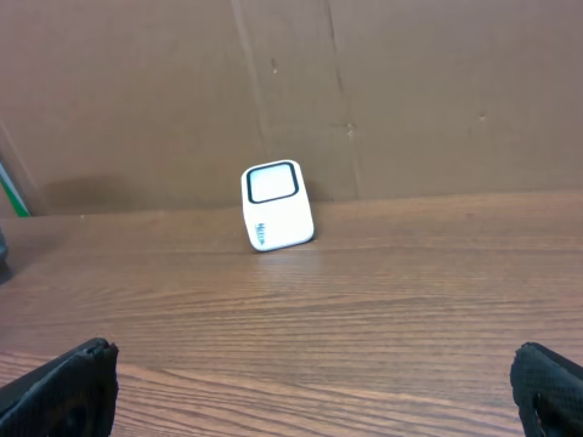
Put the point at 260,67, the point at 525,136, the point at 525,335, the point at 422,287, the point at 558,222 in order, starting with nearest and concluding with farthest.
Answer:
the point at 525,335, the point at 422,287, the point at 558,222, the point at 525,136, the point at 260,67

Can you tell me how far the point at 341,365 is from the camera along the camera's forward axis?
0.335 meters

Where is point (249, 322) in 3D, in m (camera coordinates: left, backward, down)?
(0.043, -0.419, 0.109)

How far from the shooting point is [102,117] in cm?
77.4

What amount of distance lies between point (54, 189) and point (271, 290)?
27.63 inches

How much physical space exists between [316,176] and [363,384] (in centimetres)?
40.3

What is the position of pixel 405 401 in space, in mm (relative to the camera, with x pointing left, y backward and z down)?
(-86, -290, 138)

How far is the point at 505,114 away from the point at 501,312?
0.974ft

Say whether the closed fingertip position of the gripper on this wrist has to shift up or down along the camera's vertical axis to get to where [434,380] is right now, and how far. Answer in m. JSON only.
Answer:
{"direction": "down", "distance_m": 0.093}

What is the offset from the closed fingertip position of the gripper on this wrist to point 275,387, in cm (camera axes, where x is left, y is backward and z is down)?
(2.1, -23.8, 10.8)

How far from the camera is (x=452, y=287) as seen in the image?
1.289ft

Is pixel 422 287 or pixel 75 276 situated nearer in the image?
pixel 422 287

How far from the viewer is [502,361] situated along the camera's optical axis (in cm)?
29.9

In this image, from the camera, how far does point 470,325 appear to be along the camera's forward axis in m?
0.340

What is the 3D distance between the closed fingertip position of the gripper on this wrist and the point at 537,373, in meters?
0.047

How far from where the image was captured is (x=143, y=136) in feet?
2.484

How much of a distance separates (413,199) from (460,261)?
18.6cm

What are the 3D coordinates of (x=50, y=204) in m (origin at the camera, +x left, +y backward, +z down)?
(0.555, -0.955, -0.033)

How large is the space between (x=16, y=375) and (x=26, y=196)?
0.678 metres

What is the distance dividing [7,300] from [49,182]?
0.410 metres

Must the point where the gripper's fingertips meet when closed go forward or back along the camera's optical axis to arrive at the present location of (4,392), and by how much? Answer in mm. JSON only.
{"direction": "back", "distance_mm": 24}

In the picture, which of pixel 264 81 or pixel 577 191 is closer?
pixel 577 191

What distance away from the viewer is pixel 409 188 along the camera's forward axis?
0.608 m

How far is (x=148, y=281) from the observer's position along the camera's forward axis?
55.3 cm

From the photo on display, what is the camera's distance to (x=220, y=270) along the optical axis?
0.536 m

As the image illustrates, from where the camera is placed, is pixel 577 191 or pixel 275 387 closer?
pixel 275 387

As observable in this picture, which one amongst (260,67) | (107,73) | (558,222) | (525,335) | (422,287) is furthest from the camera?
(107,73)
